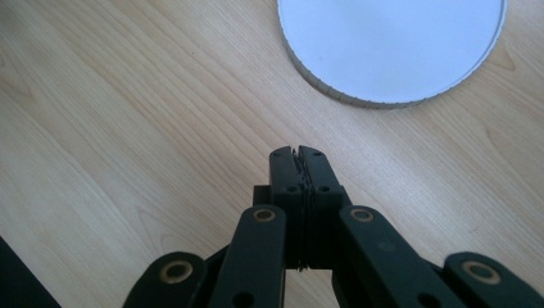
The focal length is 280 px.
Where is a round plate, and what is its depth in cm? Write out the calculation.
Pixel: (391, 44)
Edge pixels: (289, 53), (489, 53)
Span in pixels = 489 - 289 = 200 px
Actual span ≈ 14.5 cm
Distance from the camera = focal length * actual span / span in pixels = 280 * 14.5 / 200 = 20.3 cm
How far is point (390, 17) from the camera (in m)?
0.211
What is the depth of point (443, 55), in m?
0.205
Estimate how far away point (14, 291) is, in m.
0.227
